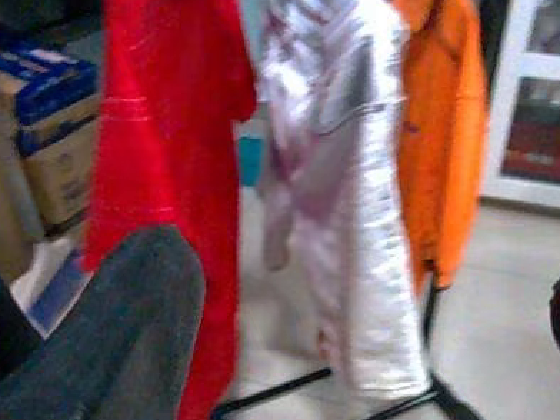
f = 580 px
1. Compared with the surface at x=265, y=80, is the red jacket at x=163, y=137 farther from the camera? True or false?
False
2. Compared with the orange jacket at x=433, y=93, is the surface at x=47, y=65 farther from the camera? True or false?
True
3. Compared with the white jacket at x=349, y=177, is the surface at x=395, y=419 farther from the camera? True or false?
True
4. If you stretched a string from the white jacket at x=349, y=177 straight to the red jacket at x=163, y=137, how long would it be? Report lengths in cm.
17.8 cm
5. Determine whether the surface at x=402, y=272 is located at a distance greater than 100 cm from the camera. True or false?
False
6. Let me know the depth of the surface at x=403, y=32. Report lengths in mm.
548 mm
